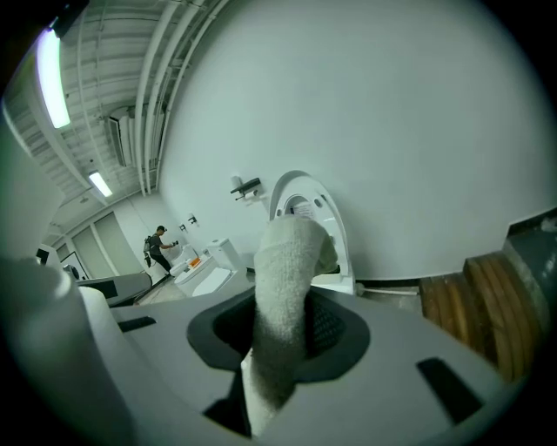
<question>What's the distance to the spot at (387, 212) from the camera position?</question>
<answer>Around 59.3 cm</answer>
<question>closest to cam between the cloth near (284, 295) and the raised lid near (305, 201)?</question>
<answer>The cloth</answer>
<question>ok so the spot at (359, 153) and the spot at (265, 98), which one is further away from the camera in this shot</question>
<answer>The spot at (265, 98)</answer>
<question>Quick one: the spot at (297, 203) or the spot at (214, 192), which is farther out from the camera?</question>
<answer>The spot at (214, 192)</answer>
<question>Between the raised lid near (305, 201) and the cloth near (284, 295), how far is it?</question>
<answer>Around 62.8 cm</answer>
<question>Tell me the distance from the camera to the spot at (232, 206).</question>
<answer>Around 132.2 cm</answer>
